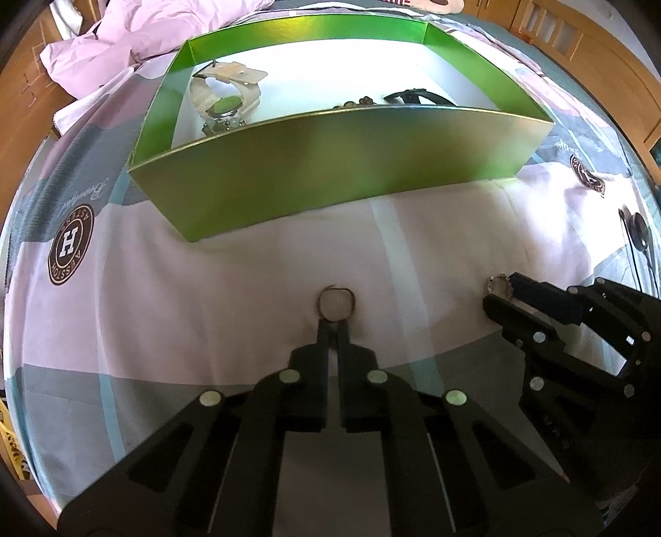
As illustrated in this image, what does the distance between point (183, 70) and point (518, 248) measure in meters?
0.315

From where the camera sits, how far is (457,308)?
0.445 feet

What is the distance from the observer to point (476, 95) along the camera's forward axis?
0.184 m

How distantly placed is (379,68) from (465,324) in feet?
0.949

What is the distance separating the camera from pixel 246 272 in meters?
0.139

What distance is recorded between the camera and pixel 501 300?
0.402 ft

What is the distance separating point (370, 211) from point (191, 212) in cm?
10.6

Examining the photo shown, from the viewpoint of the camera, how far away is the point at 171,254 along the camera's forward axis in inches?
5.56

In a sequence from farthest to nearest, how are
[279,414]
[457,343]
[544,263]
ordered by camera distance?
[544,263] → [457,343] → [279,414]

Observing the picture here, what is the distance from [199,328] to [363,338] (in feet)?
0.297

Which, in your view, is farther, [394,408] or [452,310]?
[452,310]

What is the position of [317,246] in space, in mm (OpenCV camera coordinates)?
(-8, -9, 147)

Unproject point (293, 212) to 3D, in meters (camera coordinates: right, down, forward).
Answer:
(-0.022, -0.031, 0.152)

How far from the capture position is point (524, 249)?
152 mm

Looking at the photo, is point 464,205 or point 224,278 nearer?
point 224,278

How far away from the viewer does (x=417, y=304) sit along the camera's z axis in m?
0.136

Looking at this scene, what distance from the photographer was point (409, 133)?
111 millimetres

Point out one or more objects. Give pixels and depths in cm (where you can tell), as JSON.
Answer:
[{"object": "plain ring", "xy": [336, 303]}, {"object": "green stone", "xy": [227, 105], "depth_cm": 17.4}, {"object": "black band", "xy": [413, 96]}, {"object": "green box", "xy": [330, 165], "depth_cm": 12.1}, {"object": "bedsheet", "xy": [206, 298], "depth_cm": 13.3}]
